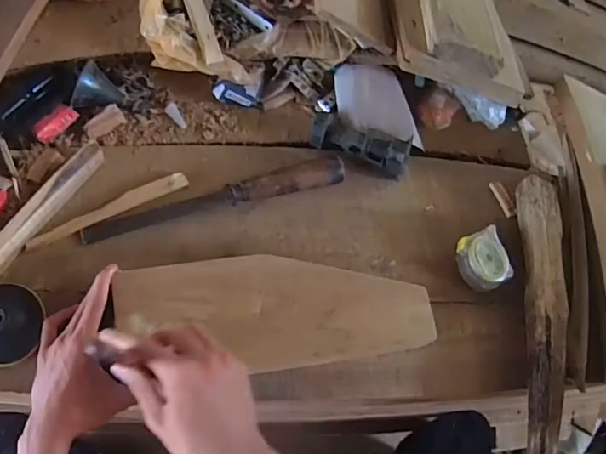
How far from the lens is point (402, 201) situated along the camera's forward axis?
64.8 centimetres

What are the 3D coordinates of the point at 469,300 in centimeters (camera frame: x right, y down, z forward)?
(20.4, 7.8, 60.5)

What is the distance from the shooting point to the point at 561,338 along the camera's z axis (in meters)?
0.560

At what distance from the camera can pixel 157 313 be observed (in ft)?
1.580

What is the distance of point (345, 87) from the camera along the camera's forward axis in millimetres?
678

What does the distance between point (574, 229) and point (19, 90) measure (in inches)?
30.40

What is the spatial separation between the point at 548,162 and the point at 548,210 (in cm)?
38.4

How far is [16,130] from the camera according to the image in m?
0.563

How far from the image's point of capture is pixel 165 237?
558mm

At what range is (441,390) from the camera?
0.555 metres

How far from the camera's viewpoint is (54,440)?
15.45 inches

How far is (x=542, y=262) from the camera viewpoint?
59.7 cm

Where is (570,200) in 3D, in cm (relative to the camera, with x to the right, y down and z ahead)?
(40.8, -5.2, 71.4)

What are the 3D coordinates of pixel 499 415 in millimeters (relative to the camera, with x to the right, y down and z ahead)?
(360, 299, 829)
